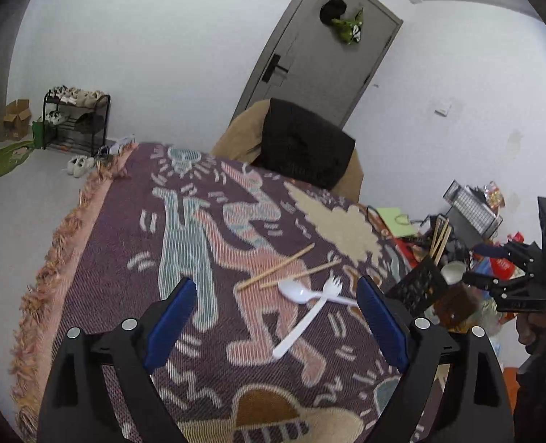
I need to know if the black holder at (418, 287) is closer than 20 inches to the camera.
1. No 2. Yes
2
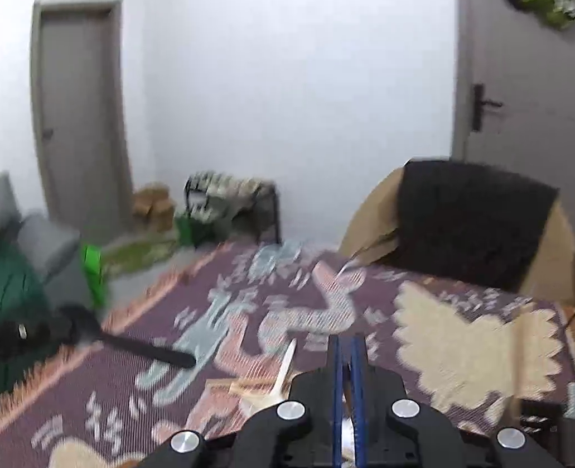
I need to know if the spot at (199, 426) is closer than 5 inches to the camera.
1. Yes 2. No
2
